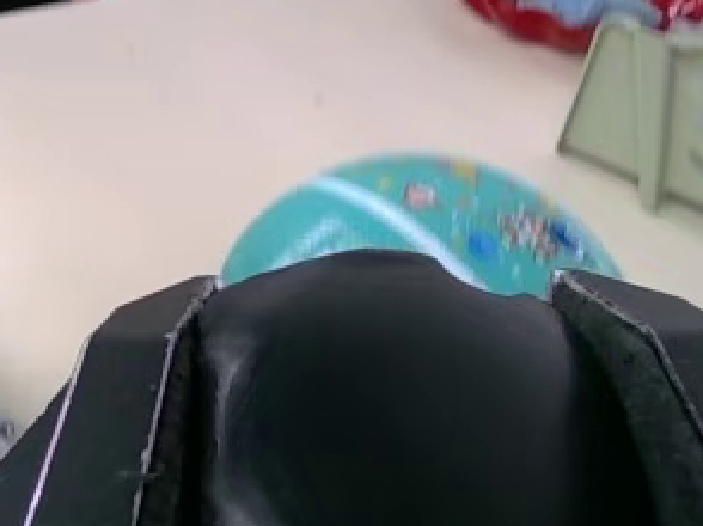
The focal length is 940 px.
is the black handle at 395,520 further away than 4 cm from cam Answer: Yes
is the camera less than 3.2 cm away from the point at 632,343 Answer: No
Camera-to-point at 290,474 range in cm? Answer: 6.8
